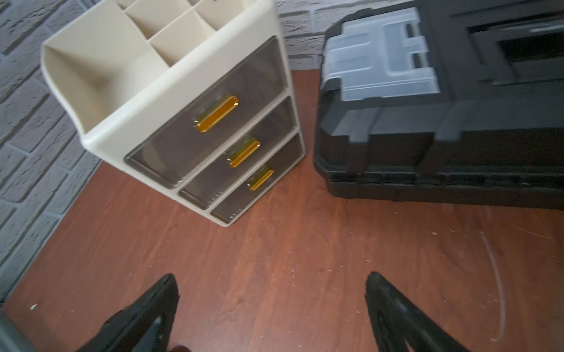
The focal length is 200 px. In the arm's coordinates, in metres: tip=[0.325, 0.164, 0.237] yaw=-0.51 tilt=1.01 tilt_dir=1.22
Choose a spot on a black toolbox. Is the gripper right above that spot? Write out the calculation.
Black toolbox: pixel (442, 122)
Where the gripper would land: (314, 294)
Offset right in the picture: about 0.131 m
Offset up in the picture: about 0.116 m
Picture right, in the arm's axes = (cos(yaw), sin(yaw)) = (cos(-0.51), sin(-0.51)) = (0.873, -0.488)
Picture up, in the arm's axes = (-sin(yaw), cos(yaw)) = (0.488, 0.873)
Move = offset right * picture right + offset up * picture up = 0.131 * (0.873, -0.488) + 0.116 * (0.488, 0.873) = (0.171, 0.037) m
Target = tip + move = (0.325, 0.164) + (0.171, 0.037) = (0.496, 0.201) m
Distance to move = sqrt(0.171^2 + 0.037^2) = 0.175 m
Lined up (within 0.02 m)? 0.175 >= 0.02, so no
